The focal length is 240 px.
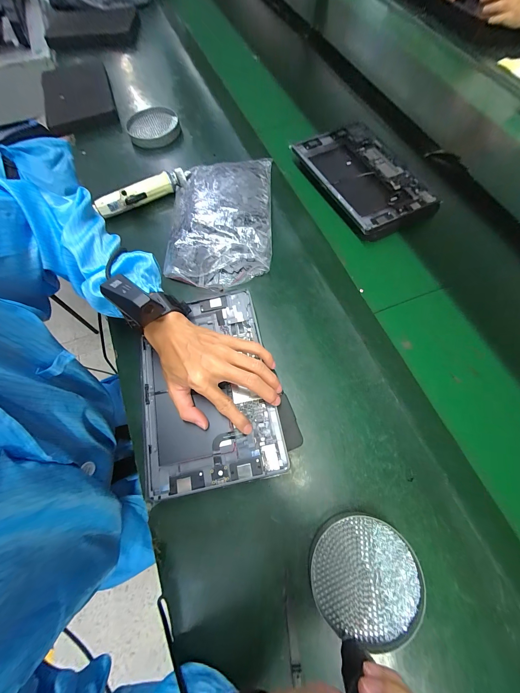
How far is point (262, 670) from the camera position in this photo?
0.228 meters

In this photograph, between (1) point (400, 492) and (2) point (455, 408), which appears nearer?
(1) point (400, 492)

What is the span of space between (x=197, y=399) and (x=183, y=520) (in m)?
0.142

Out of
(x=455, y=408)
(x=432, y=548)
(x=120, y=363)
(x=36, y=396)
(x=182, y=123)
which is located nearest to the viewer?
(x=36, y=396)

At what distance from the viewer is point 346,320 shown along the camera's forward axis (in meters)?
0.364

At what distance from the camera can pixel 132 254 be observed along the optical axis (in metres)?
0.311

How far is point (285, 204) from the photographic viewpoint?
476 millimetres

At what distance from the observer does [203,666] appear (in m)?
0.227

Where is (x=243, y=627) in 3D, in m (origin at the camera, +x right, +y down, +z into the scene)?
(-0.018, 0.309, 0.248)

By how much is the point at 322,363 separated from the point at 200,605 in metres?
0.322

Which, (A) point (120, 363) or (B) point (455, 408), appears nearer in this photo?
(B) point (455, 408)

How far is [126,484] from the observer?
1.349 feet

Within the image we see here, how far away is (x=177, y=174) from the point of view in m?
0.476

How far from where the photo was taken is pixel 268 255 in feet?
1.354

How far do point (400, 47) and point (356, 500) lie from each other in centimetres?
133.9

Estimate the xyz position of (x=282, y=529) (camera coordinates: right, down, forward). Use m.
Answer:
(0.026, 0.213, 0.269)

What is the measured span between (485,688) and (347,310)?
16.77 inches

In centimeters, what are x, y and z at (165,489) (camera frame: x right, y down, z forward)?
(-11.1, 16.7, 27.4)

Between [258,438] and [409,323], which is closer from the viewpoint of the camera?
[258,438]

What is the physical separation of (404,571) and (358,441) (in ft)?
0.439

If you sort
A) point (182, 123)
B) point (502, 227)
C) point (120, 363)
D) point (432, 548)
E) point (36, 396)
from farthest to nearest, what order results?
point (182, 123)
point (502, 227)
point (120, 363)
point (432, 548)
point (36, 396)

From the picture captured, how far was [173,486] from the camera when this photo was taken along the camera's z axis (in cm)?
27.6

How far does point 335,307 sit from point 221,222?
24.0 centimetres
